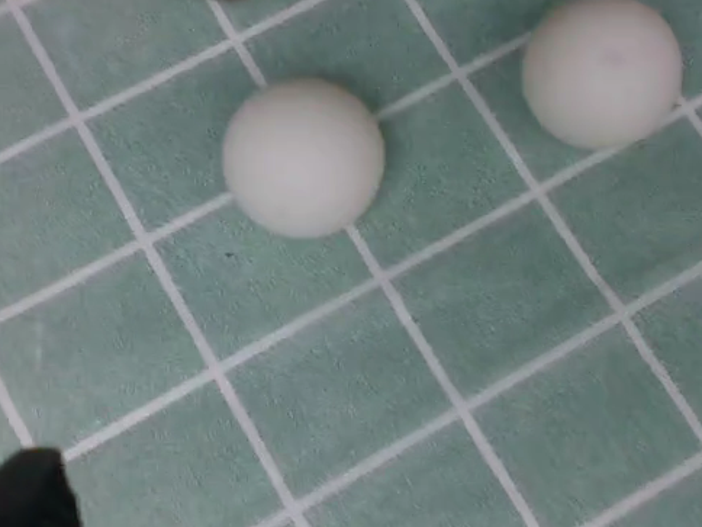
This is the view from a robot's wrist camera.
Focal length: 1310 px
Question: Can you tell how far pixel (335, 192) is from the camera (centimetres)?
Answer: 30.9 centimetres

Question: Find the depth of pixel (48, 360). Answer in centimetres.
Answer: 32.5 centimetres

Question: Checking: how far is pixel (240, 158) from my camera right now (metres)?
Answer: 0.311 metres

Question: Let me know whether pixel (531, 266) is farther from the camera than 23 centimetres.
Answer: yes

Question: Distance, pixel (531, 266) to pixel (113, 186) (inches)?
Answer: 4.3 inches

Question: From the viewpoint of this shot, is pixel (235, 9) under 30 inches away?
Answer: yes

